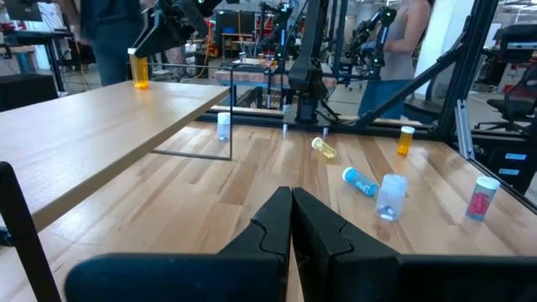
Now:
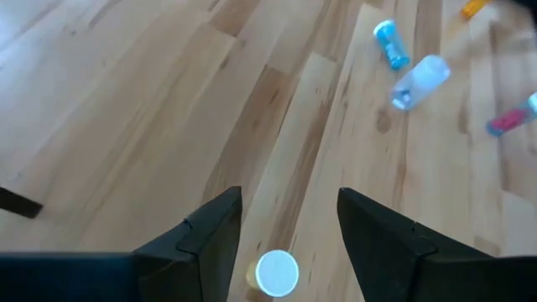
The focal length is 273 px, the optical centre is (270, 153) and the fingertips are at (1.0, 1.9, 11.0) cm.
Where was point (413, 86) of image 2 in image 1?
[388, 198]
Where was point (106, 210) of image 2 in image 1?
out of view
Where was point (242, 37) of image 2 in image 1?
[247, 203]
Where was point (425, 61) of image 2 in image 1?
[386, 177]
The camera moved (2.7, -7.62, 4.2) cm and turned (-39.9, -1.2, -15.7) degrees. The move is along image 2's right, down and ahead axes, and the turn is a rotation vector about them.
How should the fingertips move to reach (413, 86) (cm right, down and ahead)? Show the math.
Match in image 1: (388, 198)
Lens distortion: small
With the camera's turn undone = (388, 198) rotated by (39.9, 1.2, 15.7) degrees = (417, 33)
Disparity in y = 33 - 86 = -53 px
Pixels from centre = 33 - 153 = -120 px
Depth = (focal length * move down - pixels from centre * move ahead) / disparity = (273 * (-7.62) - (-120) * 4.2) / (-53) = (-2080.26 - (-504)) / (-53) = -1576.26 / (-53) = 29.7 cm
Right of the camera: about 15.7 cm
Down from the camera: about -7.4 cm
From the fingertips = (right, down, depth) - fingertips = (15.7, -7.4, 29.7) - (1.0, 1.9, 11.0) = (14.7, -9.3, 18.7) cm
Between the fingers? no
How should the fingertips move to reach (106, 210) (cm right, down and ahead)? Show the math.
Match in image 1: out of view, so can't triangulate
Depth: about 21.6 cm
Right of the camera: about -13.1 cm
Down from the camera: about 4.6 cm
From the fingertips = (right, down, depth) - fingertips = (-13.1, 4.6, 21.6) - (1.0, 1.9, 11.0) = (-14.1, 2.7, 10.6) cm
Between the fingers? no
